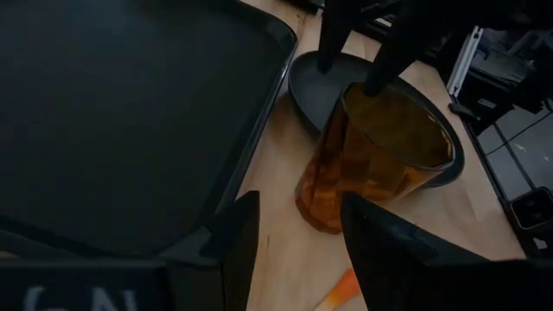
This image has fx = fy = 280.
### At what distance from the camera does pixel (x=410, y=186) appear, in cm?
around 18.4 cm

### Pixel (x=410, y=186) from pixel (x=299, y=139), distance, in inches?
around 6.2 in

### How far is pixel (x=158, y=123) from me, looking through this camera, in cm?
around 26.6 cm

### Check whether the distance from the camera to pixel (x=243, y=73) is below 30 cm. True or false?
false

